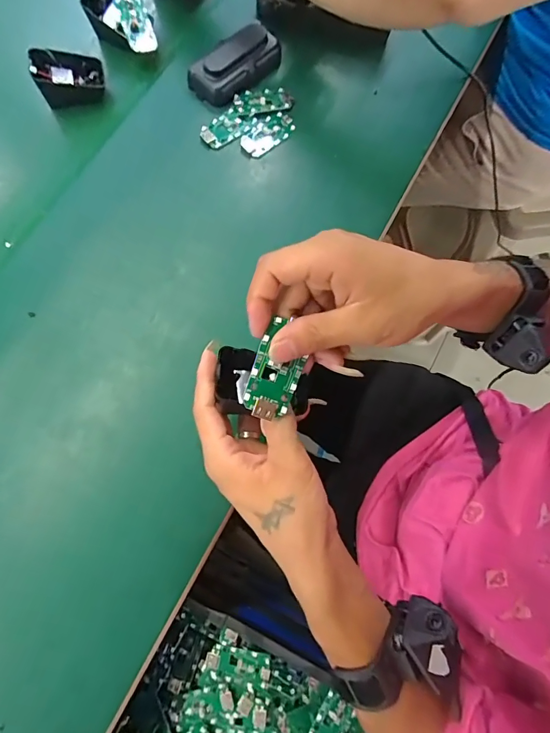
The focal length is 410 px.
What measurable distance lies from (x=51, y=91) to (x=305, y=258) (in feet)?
1.283

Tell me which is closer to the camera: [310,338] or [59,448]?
[310,338]

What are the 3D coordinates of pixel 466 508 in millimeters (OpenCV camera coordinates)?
(194, 144, 415)

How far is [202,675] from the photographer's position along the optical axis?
1.354ft

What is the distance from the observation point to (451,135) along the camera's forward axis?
682 millimetres

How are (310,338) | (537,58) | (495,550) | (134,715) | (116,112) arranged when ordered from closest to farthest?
(310,338)
(495,550)
(134,715)
(116,112)
(537,58)

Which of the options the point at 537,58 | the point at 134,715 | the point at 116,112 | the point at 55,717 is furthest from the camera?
the point at 537,58

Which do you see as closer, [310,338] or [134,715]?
[310,338]

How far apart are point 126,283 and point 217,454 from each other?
0.214 metres

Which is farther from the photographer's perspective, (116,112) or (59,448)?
(116,112)

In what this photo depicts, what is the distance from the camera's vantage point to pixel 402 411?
54.4 cm

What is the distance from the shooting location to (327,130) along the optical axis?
0.456 meters

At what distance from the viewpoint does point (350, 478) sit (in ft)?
1.803

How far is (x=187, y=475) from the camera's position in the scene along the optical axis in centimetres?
37.2

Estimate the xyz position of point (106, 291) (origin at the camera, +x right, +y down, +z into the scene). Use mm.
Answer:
(-159, -71, 387)

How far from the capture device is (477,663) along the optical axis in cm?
35.1

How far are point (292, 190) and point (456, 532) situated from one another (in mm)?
392

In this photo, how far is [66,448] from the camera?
361 mm

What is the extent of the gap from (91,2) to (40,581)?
1.897 ft

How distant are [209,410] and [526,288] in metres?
0.243

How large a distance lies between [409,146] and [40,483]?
1.655ft

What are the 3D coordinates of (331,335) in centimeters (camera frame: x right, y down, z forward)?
(3.3, -1.8, 24.0)

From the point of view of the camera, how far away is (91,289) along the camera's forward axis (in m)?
0.387
